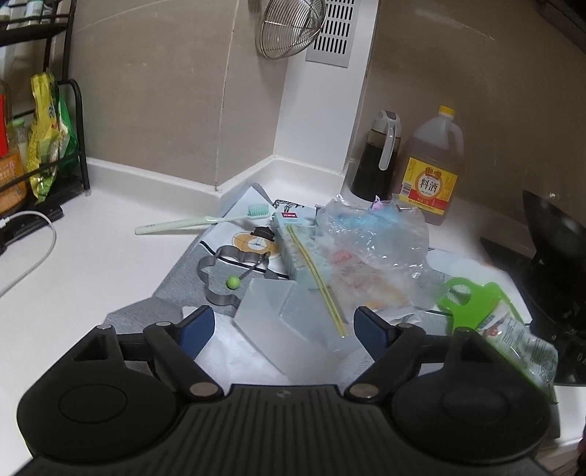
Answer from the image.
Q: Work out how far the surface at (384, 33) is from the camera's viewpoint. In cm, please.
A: 46.6 cm
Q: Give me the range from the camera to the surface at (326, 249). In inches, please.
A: 11.2 in
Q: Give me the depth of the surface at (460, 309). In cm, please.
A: 28.6 cm
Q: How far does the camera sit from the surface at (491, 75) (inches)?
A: 16.7 in
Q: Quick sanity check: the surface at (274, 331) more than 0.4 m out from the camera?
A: no
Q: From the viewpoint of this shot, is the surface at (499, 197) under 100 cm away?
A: yes
